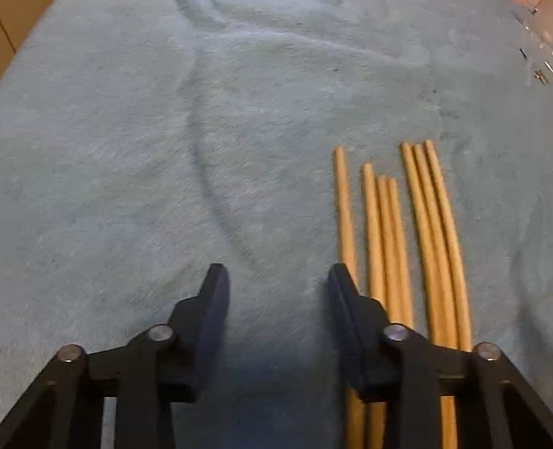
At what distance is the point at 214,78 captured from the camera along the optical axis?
0.16m

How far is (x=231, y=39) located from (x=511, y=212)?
0.22m

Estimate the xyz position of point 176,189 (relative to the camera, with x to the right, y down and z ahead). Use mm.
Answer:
(-46, -15, 137)

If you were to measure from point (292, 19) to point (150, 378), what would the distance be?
221 millimetres

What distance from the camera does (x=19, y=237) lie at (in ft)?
0.37

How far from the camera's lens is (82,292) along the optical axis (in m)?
0.12

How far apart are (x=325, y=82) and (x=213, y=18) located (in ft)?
0.29

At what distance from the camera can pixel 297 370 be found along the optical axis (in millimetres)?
125

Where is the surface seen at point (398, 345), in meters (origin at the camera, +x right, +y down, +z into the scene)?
(0.032, 0.033, 0.075)

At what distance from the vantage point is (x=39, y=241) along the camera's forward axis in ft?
0.38

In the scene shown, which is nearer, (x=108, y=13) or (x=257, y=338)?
(x=257, y=338)

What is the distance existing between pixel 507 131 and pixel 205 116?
234 mm

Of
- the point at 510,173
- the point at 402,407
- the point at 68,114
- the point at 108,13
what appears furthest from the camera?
the point at 510,173

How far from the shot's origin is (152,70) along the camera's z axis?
0.15m

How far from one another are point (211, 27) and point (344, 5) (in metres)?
0.11

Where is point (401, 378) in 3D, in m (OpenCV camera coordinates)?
(0.030, 0.038, 0.065)

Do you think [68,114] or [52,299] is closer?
[52,299]

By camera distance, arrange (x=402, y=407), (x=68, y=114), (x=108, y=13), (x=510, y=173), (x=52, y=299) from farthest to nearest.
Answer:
1. (x=510, y=173)
2. (x=108, y=13)
3. (x=68, y=114)
4. (x=52, y=299)
5. (x=402, y=407)

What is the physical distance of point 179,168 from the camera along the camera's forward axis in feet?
0.46

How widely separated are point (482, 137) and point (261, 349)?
0.21 m

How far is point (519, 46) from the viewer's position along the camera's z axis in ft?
0.88

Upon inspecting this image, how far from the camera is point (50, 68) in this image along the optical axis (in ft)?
0.46

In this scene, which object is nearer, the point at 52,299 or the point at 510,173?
the point at 52,299
